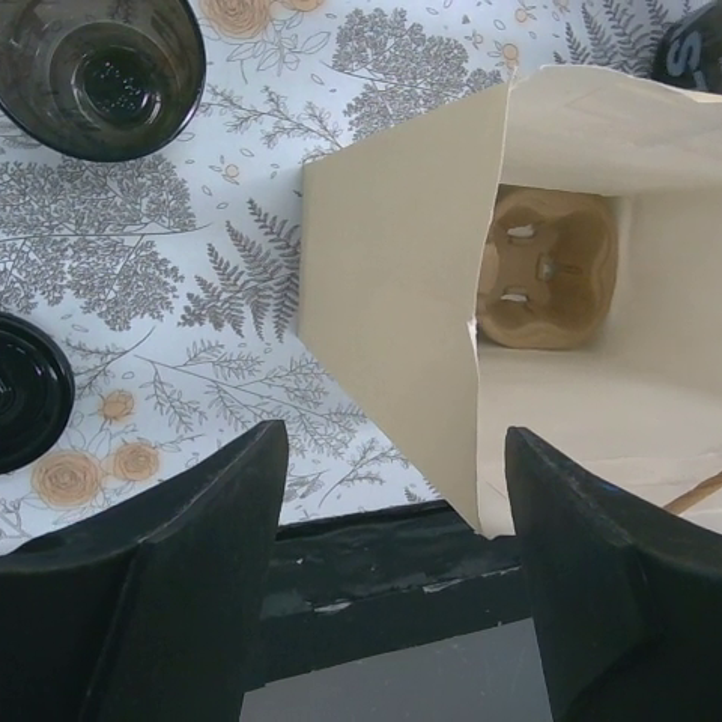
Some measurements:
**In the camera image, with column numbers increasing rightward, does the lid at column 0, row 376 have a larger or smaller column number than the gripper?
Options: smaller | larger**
smaller

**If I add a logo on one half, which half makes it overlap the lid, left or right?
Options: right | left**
left

